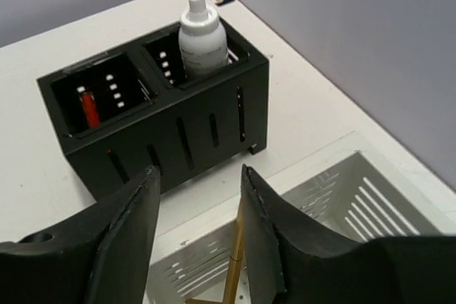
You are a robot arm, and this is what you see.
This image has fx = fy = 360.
Operator: Scanning the image from right to left, would you reach the red tube after or before the gripper?
Robot: after
Operator: With x increasing toward the image's left edge, which of the small white bottle at (201, 35) or the red tube has the larger x?
Robot: the red tube
Operator: Viewed upside down, would the red tube look higher in the photo than the small white bottle at (201, 35)?
Robot: yes
